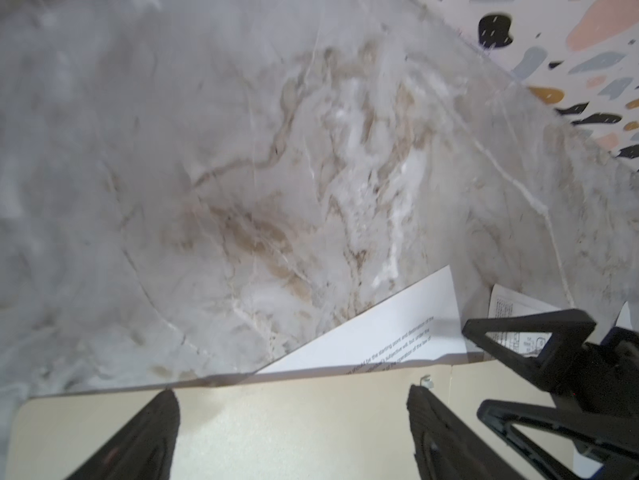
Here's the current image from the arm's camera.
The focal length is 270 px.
Checking the surface at column 192, row 177 against the surface at column 383, row 277, the one with less depth is the surface at column 192, row 177.
The range from the camera to the surface at column 219, row 157 is five inches.
Measured in 3D, the distance from the surface at column 383, row 277 to the surface at column 219, row 157 is five inches.
The direct distance between the surface at column 411, row 231 and the surface at column 503, row 142 works out to six inches.
